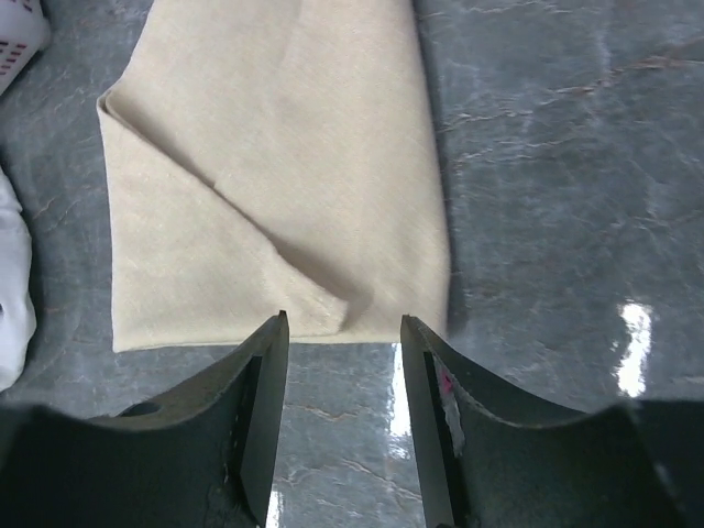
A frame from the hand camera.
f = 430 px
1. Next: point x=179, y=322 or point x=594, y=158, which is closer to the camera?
point x=594, y=158
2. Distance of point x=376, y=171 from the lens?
22.2 centimeters
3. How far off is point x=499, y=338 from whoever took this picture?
20.4 centimeters
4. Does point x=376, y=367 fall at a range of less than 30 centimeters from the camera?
yes
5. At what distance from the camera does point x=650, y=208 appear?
17.3 centimeters
